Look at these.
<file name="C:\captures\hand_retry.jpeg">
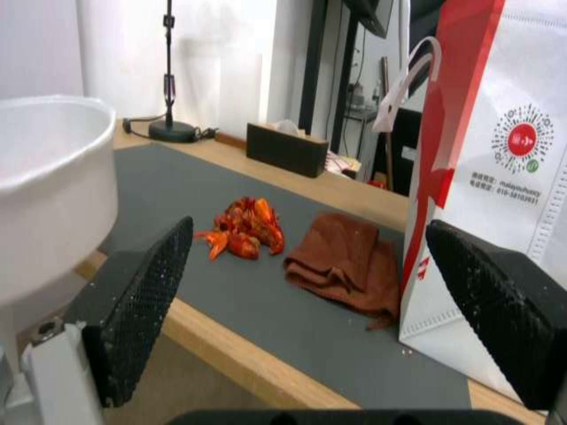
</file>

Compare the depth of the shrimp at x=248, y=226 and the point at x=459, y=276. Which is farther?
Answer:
The shrimp at x=248, y=226.
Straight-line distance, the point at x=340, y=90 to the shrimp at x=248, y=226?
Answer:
1.143 m.
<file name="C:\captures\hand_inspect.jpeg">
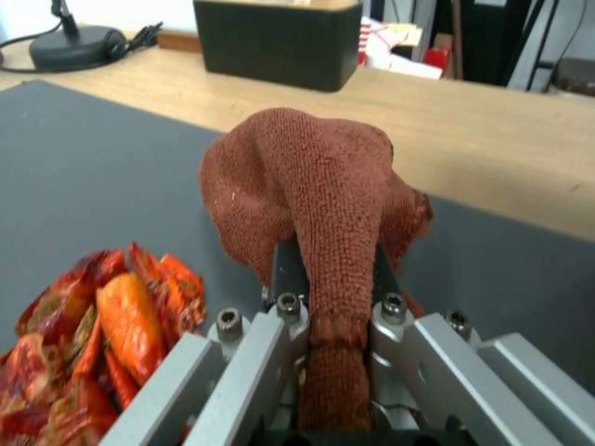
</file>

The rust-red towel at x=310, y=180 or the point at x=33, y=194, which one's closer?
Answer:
The rust-red towel at x=310, y=180.
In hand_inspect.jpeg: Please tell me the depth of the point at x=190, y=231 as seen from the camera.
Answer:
0.239 m.
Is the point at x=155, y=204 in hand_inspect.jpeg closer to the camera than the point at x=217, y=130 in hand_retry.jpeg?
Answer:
Yes.
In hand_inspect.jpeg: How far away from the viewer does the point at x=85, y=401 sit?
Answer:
0.128 m.
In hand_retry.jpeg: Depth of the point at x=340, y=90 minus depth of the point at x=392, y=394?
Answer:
1.173 m.
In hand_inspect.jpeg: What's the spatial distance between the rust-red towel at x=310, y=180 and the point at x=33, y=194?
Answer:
0.299 m.
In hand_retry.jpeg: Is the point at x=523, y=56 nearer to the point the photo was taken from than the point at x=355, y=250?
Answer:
Yes.
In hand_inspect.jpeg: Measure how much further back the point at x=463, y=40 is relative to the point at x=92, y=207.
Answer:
1.770 m.
